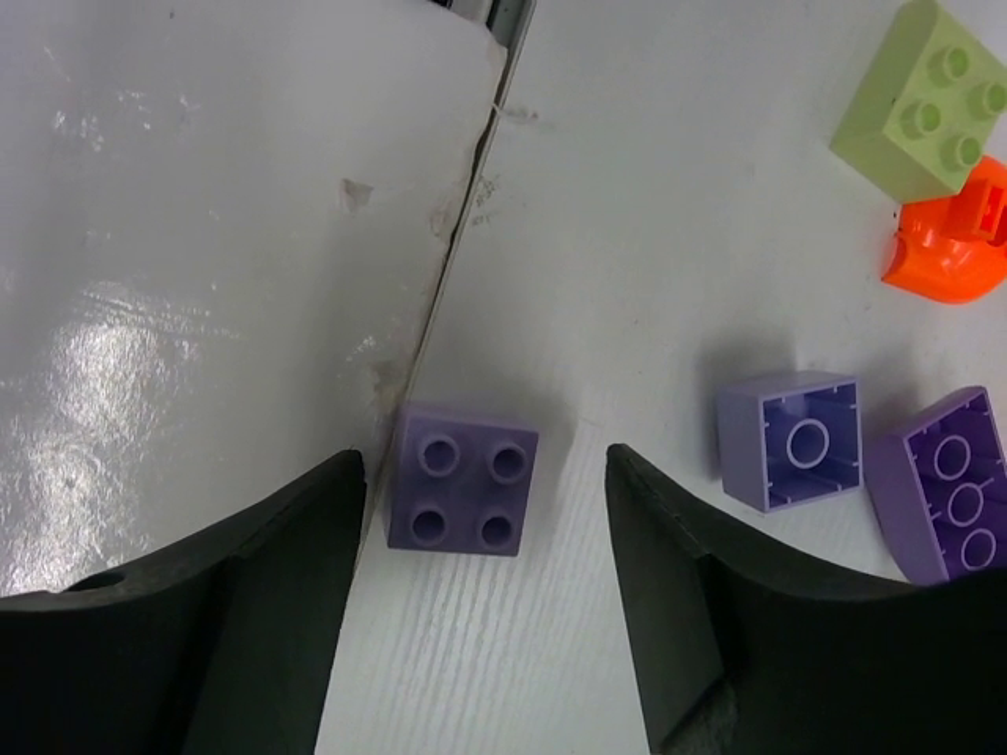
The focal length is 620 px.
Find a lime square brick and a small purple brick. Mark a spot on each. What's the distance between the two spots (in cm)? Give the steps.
Lime square brick: pixel (929, 103), depth ≈ 16.0 cm
Small purple brick: pixel (463, 464), depth ≈ 14.1 cm
Gap in the image plane ≈ 15.1 cm
Depth gap = 16.0 − 14.1 = 1.9 cm
Straight-line distance = √(gap in the image plane² + depth gap²) = √(15.1² + 1.9²) = 15.2 cm
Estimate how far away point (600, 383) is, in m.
0.169
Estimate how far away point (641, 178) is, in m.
0.164
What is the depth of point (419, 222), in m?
0.151
